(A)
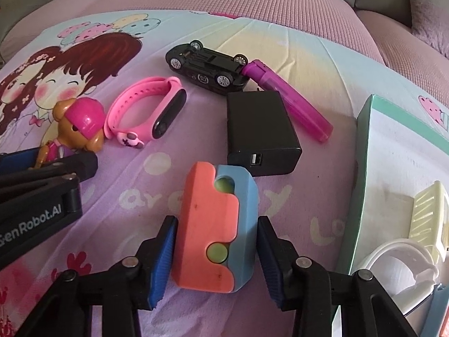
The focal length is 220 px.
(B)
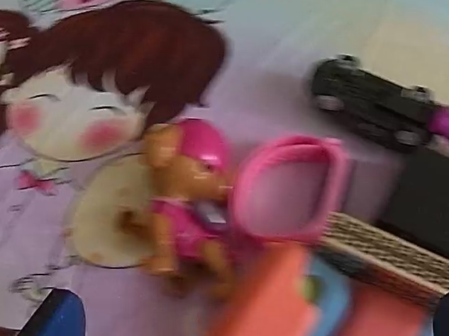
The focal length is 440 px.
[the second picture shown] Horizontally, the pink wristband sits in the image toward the right.
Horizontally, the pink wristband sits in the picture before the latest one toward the left.
